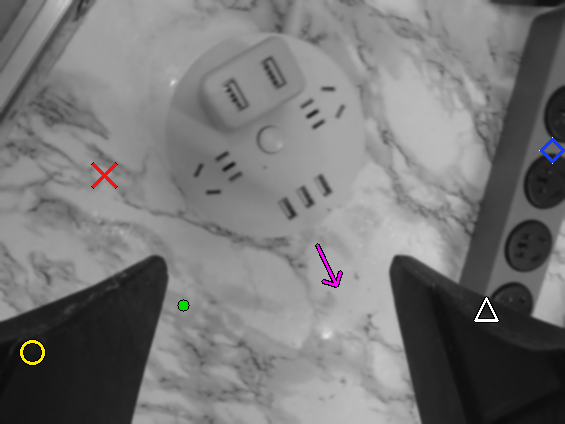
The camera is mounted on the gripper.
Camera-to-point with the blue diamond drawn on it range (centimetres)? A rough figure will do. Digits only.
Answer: 24
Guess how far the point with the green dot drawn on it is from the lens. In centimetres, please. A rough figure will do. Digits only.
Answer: 24
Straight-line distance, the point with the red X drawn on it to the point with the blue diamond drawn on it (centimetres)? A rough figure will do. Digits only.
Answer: 28
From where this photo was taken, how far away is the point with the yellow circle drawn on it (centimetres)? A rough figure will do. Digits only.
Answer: 7
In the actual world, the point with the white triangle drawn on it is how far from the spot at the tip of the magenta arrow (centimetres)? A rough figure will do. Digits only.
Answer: 18
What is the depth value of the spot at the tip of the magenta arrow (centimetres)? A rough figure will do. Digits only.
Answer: 26
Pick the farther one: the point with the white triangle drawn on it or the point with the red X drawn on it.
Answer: point with the red X drawn on it
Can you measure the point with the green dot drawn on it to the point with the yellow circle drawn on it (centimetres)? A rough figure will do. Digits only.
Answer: 18
